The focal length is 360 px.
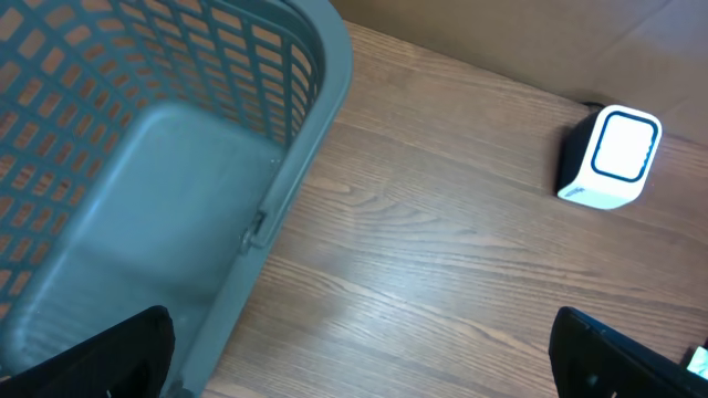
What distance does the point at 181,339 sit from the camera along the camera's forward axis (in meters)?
0.431

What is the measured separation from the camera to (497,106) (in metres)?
0.550

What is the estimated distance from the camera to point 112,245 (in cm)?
45.0

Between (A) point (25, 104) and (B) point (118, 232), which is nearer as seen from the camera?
(A) point (25, 104)

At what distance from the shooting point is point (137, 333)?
79mm

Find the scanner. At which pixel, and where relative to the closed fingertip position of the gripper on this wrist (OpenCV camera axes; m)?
[614, 157], offset (0.340, -0.090, 0.372)

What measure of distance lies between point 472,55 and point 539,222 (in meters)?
0.270

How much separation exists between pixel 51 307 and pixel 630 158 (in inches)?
29.51

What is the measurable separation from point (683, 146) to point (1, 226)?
0.898 meters

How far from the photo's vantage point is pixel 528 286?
0.493 m

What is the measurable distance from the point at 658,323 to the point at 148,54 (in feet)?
2.419

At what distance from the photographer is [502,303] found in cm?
48.5

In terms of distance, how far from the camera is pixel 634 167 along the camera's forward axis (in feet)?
1.532

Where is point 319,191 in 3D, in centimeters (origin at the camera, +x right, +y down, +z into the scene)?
(-5.1, -1.2, 49.7)

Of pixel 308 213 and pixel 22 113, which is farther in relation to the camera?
pixel 308 213

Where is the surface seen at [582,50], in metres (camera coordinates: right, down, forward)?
(0.300, -0.200, 0.472)

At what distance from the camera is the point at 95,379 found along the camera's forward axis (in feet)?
0.218

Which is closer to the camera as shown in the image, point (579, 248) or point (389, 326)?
point (389, 326)
